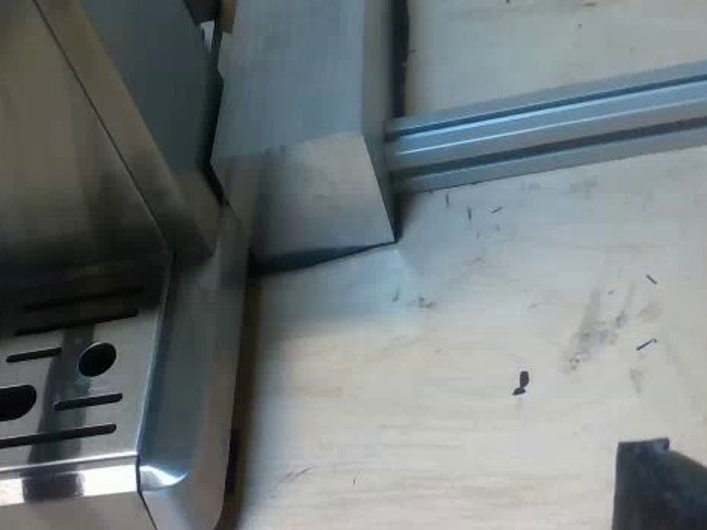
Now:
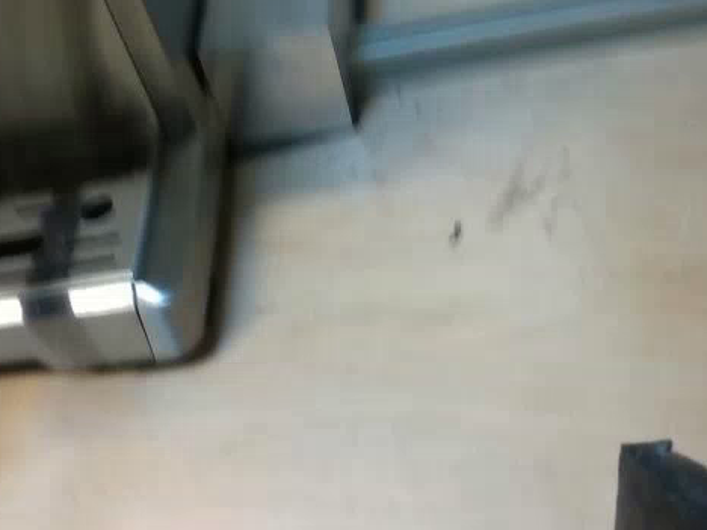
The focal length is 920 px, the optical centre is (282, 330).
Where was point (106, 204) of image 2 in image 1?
[108, 357]
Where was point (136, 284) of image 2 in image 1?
[140, 466]
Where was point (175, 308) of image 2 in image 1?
[186, 489]
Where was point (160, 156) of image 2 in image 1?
[171, 290]
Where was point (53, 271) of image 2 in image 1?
[47, 443]
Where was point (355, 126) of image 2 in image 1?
[397, 237]
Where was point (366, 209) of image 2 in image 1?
[412, 344]
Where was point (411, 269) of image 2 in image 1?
[469, 427]
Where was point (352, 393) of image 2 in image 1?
out of view
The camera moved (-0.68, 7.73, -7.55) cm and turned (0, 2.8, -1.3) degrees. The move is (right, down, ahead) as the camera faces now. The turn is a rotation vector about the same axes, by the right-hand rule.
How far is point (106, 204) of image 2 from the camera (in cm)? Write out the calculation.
In image 1: (108, 357)
Lens distortion: small
Corrected for the turn = (108, 357) rotated by (0, -2.8, 1.3) degrees = (60, 353)
Disparity in y = 353 - 204 = 149 px
Pixels from centre = 353 - 330 = 23 px
Depth = (focal length * move down - pixels from centre * move ahead) / disparity = (920 * 7.73 - 23 * (-7.55)) / 149 = (7111.6 - (-173.65)) / 149 = 7285.25 / 149 = 48.9 cm
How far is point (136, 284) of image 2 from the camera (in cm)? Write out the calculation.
In image 1: (140, 466)
Lens distortion: small
Corrected for the turn = (140, 466) rotated by (0, -2.8, 1.3) degrees = (90, 463)
Disparity in y = 463 - 284 = 179 px
Pixels from centre = 463 - 330 = 133 px
Depth = (focal length * move down - pixels from centre * move ahead) / disparity = (920 * 7.73 - 133 * (-7.55)) / 179 = (7111.6 - (-1004.15)) / 179 = 8115.75 / 179 = 45.3 cm
